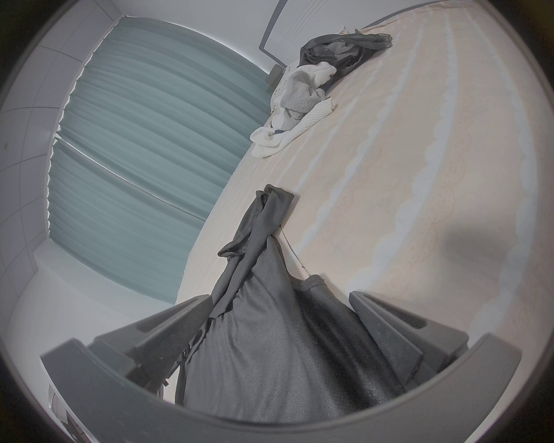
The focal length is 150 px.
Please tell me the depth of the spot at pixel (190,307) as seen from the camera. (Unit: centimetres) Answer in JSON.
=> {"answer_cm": 6.6}
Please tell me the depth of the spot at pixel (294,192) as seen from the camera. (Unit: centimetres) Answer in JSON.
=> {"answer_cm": 22.1}
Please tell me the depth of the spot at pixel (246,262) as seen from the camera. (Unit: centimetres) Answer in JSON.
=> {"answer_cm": 21.0}
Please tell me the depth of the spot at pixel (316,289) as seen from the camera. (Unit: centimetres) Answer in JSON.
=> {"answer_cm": 10.6}
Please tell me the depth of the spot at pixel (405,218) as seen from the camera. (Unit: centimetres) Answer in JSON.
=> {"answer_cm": 8.1}
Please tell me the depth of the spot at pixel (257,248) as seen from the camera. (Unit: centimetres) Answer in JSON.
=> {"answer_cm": 20.3}
